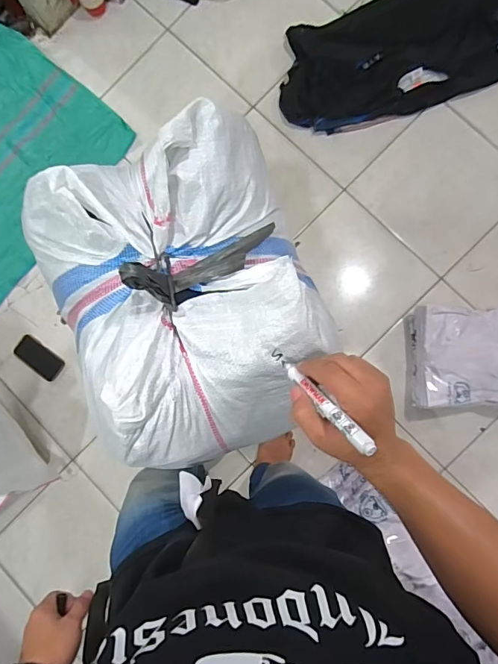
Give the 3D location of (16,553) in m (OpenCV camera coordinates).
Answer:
(-0.750, 0.715, 1.307)

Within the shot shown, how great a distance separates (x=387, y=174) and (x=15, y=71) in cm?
129.9

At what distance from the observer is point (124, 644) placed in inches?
11.13

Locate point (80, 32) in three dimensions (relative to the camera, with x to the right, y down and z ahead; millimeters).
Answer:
(-579, -1016, 1508)

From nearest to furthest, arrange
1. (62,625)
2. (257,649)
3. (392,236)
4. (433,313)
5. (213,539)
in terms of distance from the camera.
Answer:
(257,649), (213,539), (62,625), (433,313), (392,236)

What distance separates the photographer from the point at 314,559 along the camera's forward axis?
35.7 centimetres

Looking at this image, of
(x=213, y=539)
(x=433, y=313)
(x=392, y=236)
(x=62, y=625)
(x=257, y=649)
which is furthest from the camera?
(x=392, y=236)

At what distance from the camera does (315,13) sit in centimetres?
147.9

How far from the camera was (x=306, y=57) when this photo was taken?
1.459 meters

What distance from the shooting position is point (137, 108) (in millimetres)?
1465

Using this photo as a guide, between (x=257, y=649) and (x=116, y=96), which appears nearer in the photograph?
(x=257, y=649)

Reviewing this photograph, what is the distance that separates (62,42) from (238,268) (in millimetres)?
1492

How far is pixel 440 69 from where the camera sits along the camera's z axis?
1399 millimetres

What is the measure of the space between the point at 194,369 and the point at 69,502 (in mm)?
1098

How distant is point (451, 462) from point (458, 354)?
0.348m

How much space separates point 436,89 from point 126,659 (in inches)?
64.46

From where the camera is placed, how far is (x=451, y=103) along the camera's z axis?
4.736 feet

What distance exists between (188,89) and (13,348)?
1.033 metres

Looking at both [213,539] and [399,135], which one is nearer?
[213,539]

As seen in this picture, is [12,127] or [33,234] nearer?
[33,234]

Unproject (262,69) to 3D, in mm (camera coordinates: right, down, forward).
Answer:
(39, -846, 1455)

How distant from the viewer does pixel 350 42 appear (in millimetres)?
1476

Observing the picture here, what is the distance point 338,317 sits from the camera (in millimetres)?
1357
